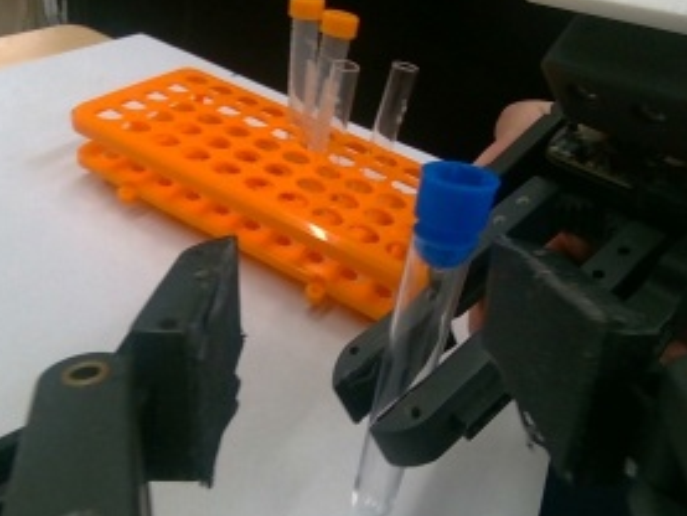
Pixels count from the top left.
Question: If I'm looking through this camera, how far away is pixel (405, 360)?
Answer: Pixel (405, 360) sits 0.133m from the camera.

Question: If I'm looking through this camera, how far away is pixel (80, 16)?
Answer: Pixel (80, 16) sits 1.316m from the camera.

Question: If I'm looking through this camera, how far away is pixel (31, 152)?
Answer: Pixel (31, 152) sits 0.361m from the camera.

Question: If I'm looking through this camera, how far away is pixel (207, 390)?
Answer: Pixel (207, 390) sits 0.078m from the camera.

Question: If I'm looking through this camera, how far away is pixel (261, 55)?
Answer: Pixel (261, 55) sits 1.201m from the camera.

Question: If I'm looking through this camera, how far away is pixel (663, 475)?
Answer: Pixel (663, 475) sits 0.066m from the camera.

